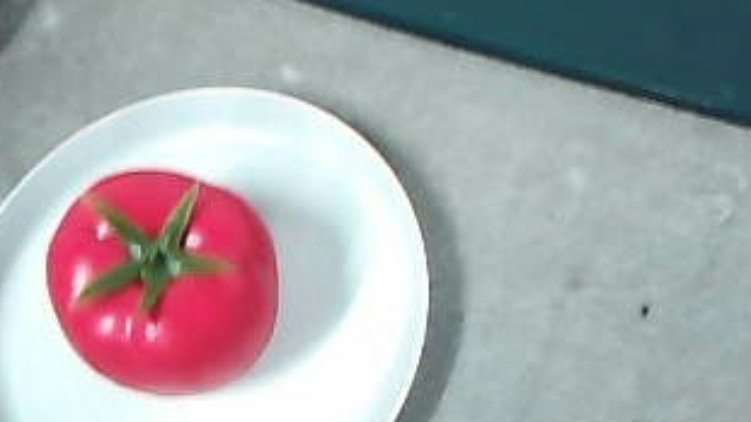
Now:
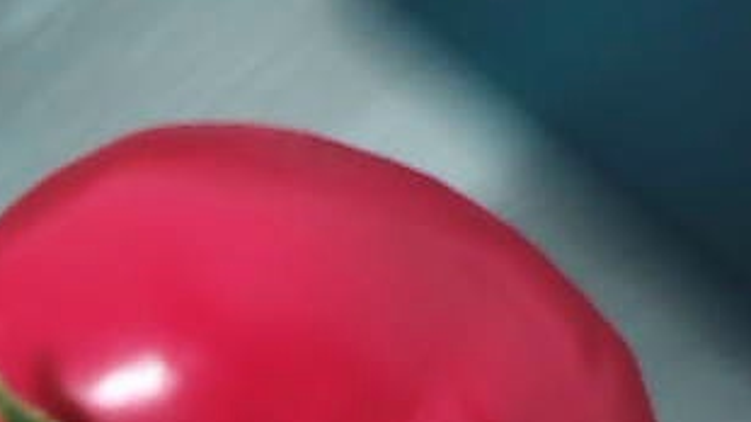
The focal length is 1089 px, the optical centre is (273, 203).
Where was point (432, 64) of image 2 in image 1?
out of view
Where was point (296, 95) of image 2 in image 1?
[187, 27]
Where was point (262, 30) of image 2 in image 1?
[164, 4]
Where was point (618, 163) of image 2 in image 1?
[351, 1]
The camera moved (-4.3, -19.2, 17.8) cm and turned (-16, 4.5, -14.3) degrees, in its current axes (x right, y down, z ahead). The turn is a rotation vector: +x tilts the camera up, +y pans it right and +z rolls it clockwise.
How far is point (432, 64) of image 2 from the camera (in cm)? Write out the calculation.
Same point in image 1: out of view, so can't triangulate
Depth by eye ≈ 25.5 cm
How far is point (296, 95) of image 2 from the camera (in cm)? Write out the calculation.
Same point in image 1: (187, 27)
Lens distortion: small
With the camera's turn undone = (187, 27) rotated by (16, -4.5, 14.3) degrees = (180, -338)
Shift in y = -338 - 95 = -433 px
Pixels from centre = -338 - 203 = -541 px
Depth = (focal length * move down - pixels from centre * move ahead) / shift = (1089 * (-19.2) - (-541) * 17.8) / (-433) = (-20908.8 - (-9629.8)) / (-433) = -11279 / (-433) = 26.0 cm
